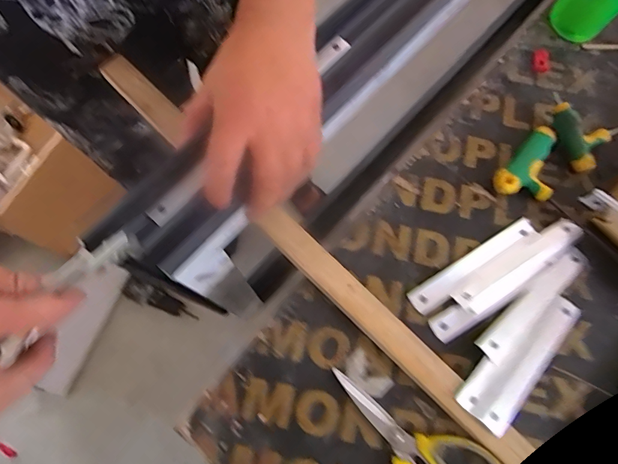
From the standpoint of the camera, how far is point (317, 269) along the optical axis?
364 millimetres

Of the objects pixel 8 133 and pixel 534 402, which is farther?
pixel 8 133

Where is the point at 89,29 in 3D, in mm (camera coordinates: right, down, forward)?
(-201, -185, 387)

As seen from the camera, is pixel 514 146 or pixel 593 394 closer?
pixel 593 394

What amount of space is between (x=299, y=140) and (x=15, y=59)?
322 millimetres

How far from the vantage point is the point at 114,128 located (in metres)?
0.55

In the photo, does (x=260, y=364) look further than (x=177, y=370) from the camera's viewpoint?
No

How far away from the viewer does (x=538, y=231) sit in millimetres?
401

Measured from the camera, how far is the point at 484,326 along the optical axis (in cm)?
37.4

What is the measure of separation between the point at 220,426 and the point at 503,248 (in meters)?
0.30

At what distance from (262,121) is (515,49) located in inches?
12.57

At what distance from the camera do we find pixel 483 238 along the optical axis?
15.70 inches

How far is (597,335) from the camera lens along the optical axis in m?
0.38

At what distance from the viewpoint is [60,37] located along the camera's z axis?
39.5 centimetres

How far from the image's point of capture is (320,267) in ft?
1.20

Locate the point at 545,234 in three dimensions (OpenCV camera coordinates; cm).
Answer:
(22.3, 0.3, 40.0)

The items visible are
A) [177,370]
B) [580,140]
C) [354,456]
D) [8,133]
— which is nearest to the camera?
[354,456]

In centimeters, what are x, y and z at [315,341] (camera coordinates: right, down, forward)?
(0.6, 9.4, 36.6)

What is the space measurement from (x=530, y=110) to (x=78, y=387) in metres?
1.18

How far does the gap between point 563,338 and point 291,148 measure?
0.29 m

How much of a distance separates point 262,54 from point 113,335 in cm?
107.8

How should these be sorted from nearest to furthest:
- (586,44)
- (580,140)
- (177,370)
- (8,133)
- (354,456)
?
(354,456)
(580,140)
(586,44)
(177,370)
(8,133)

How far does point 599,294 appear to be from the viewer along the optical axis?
15.14 inches
